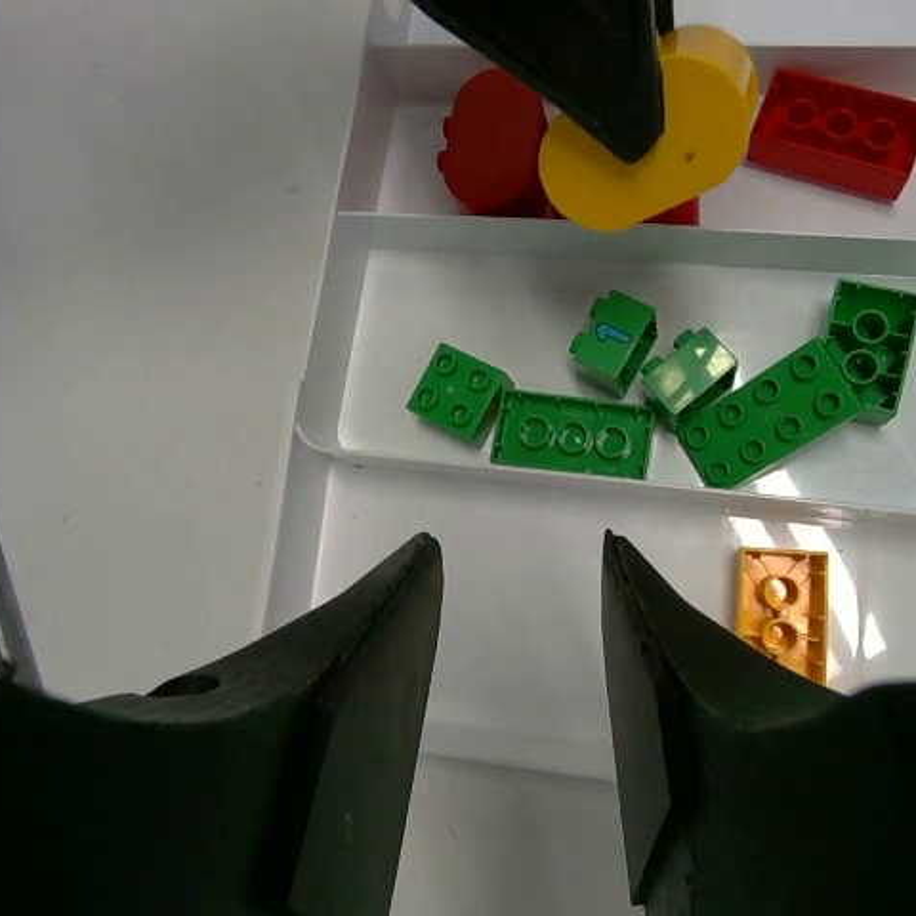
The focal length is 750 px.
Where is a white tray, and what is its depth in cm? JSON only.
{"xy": [897, 500], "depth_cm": 28.9}
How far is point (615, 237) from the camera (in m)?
0.307
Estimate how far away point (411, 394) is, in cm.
30.9
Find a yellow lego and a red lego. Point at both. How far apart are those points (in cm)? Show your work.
Yellow lego: at (783, 582), depth ~ 27.7 cm
Red lego: at (825, 132), depth ~ 29.4 cm
Gap across the image ~ 17.7 cm
Depth gap = 29.4 - 27.7 = 1.7 cm
Distance = sqrt(gap across the image**2 + depth gap**2) = sqrt(17.7**2 + 1.7**2) = 17.8 cm
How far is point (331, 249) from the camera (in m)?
0.314
